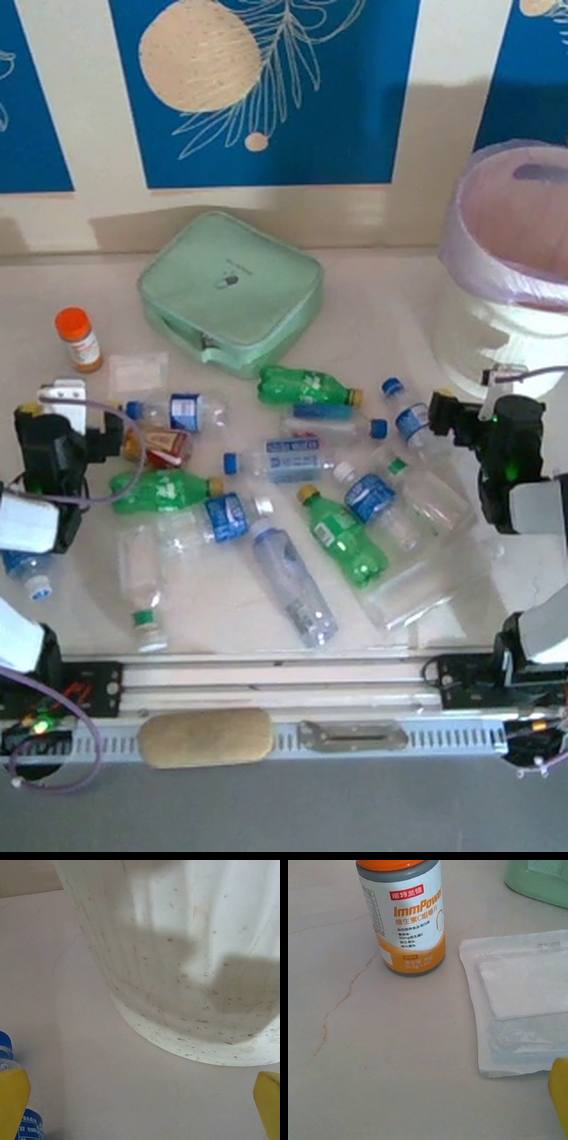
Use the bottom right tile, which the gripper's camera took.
The remaining forward travel before the fingers are even with the orange-capped pill bottle @ <400, 890> is 10 cm.
Pointing the fingers straight at the orange-capped pill bottle @ <400, 890> calls for a shift of 0 cm to the left and 4 cm up.
